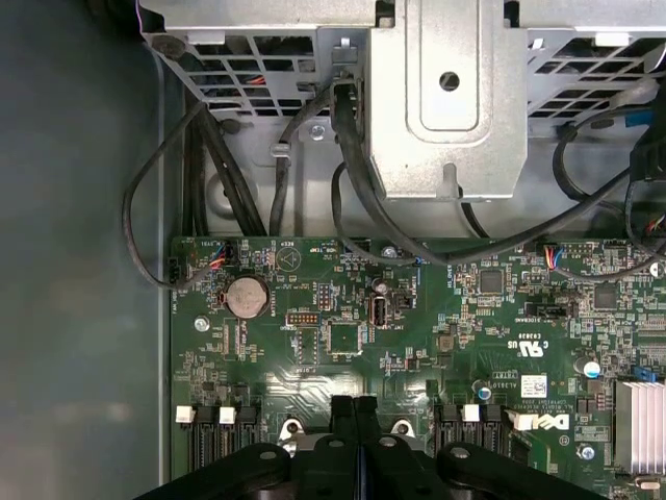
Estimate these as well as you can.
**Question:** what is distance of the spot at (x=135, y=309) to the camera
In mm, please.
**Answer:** Around 179 mm.

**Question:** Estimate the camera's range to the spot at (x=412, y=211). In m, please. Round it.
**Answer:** Around 0.22 m.

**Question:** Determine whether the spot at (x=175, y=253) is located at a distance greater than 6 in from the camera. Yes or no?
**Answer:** Yes.

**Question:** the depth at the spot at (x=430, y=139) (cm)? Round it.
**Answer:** Around 13 cm.

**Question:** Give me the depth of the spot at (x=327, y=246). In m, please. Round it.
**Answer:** Around 0.21 m.

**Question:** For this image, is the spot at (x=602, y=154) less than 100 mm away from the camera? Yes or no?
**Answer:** No.

